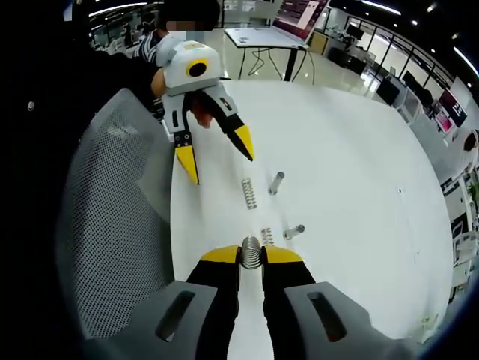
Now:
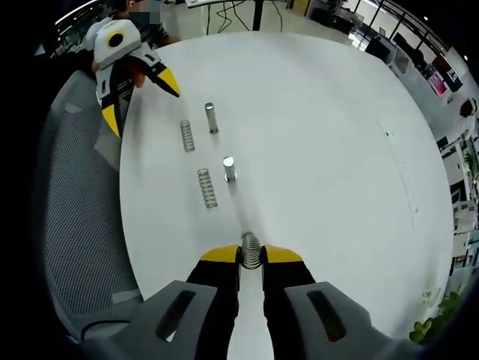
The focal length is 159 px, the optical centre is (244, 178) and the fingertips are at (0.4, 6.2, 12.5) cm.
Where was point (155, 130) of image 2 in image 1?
[215, 181]
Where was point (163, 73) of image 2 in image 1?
[240, 130]
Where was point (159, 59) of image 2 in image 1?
[236, 110]
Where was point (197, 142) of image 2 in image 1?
[258, 202]
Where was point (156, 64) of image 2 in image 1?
[233, 115]
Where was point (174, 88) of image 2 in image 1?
[249, 151]
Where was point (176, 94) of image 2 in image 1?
[249, 158]
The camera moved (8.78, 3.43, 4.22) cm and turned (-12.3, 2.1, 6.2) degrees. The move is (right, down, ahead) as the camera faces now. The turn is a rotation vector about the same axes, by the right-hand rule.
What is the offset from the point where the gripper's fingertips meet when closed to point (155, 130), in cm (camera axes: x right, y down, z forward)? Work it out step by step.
In image 1: (215, 181)
Lens distortion: too large to triangulate
Estimated depth: about 23.9 cm
Right of the camera: about -15.8 cm
Down from the camera: about -8.5 cm
Offset = (right, down, depth) - fingertips = (-15.8, -8.5, 23.9) - (0.4, 6.2, 12.5) = (-16.2, -14.7, 11.4) cm
Would the fingertips close on that exact spot? no
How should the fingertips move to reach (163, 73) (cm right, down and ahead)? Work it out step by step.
In image 1: (240, 130)
Lens distortion: too large to triangulate
Estimated depth: about 16.3 cm
Right of the camera: about -11.3 cm
Down from the camera: about -14.4 cm
Offset = (right, down, depth) - fingertips = (-11.3, -14.4, 16.3) - (0.4, 6.2, 12.5) = (-11.7, -20.6, 3.8) cm
Would the fingertips close on that exact spot? no
